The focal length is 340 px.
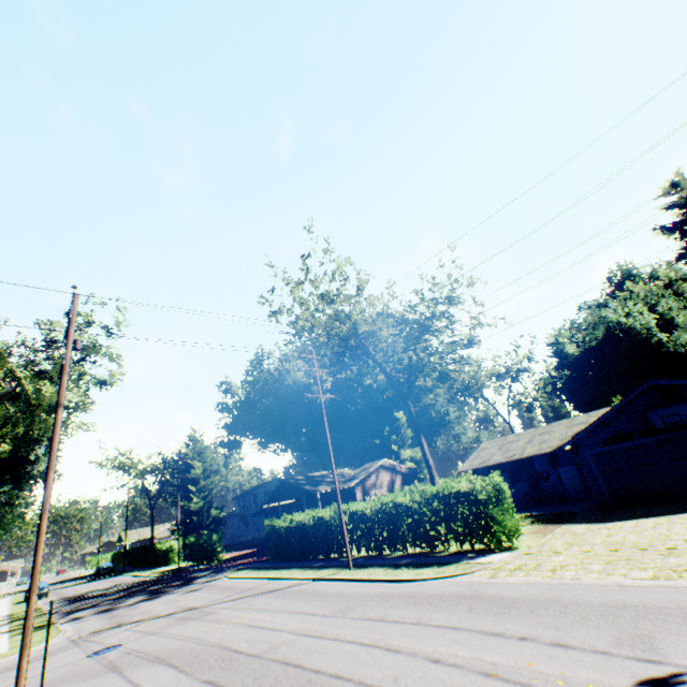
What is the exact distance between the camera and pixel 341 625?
9.85 meters

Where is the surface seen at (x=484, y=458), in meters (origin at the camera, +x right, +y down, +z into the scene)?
(12.35, 10.09, 30.05)

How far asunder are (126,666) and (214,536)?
28.2m

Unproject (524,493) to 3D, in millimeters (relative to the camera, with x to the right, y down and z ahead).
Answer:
(13872, 11484, 26344)

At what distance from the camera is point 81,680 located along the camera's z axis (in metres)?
10.0

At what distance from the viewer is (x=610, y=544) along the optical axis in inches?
472

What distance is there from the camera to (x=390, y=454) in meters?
60.1

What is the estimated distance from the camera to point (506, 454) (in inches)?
1124

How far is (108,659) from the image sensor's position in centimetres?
1133

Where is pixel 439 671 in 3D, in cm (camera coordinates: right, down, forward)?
(179, 610, 639)

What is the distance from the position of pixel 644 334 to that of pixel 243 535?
7063 cm

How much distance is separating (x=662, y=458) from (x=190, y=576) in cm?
3363

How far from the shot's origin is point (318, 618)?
10.9 metres

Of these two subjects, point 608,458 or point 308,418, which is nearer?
point 608,458

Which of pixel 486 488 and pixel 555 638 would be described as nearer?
pixel 555 638

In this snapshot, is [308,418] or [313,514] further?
[308,418]

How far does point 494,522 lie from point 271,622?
9419 millimetres

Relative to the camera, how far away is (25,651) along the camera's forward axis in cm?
863

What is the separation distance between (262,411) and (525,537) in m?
52.2

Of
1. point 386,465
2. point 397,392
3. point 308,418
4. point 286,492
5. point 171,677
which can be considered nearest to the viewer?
point 171,677

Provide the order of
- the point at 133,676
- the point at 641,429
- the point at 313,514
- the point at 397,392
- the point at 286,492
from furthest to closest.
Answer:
the point at 286,492
the point at 397,392
the point at 313,514
the point at 641,429
the point at 133,676

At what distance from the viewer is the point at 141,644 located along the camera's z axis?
40.1 ft

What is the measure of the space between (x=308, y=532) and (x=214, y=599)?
745 cm
